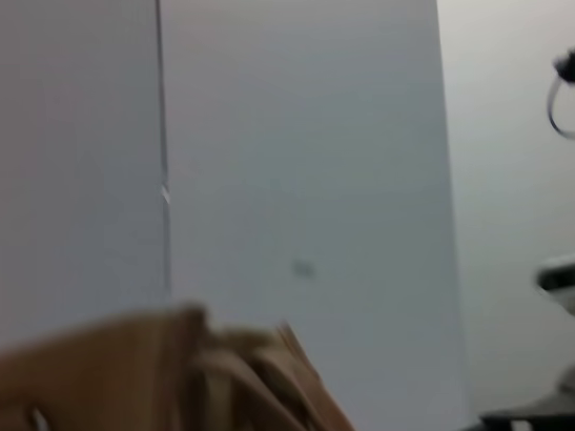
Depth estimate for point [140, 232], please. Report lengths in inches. approximately 35.0 in
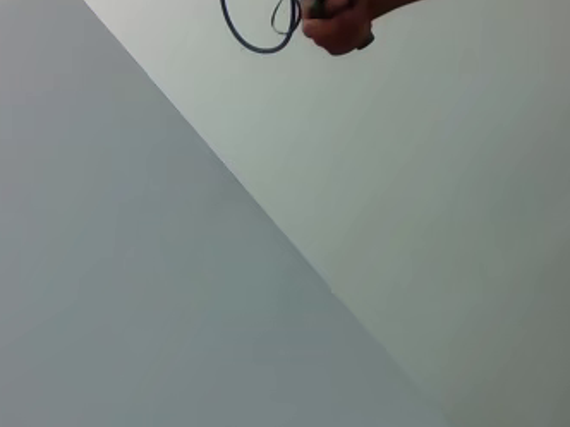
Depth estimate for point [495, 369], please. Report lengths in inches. approximately 101.7 in
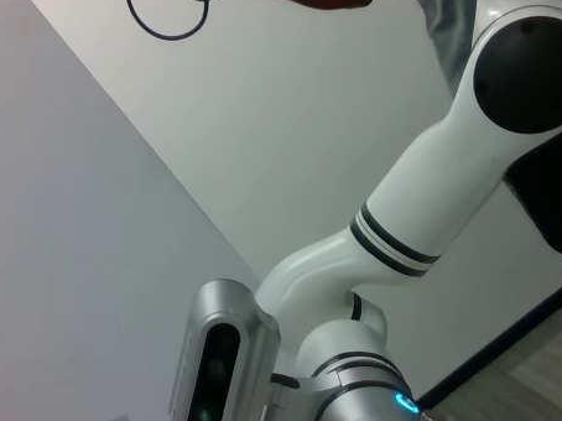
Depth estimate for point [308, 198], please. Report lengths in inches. approximately 97.0 in
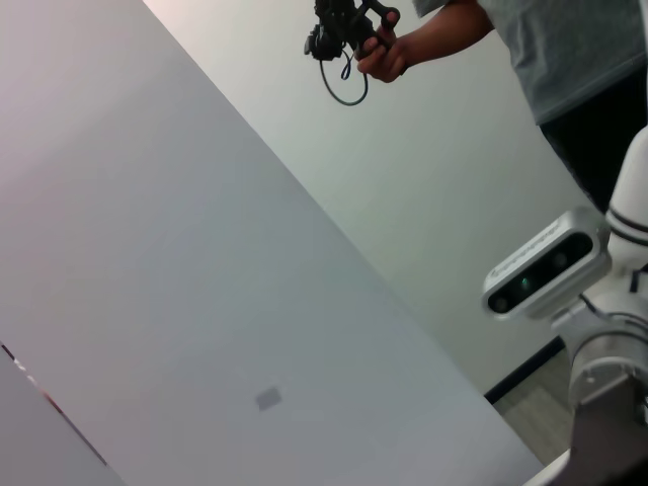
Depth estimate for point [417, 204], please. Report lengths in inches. approximately 96.3 in
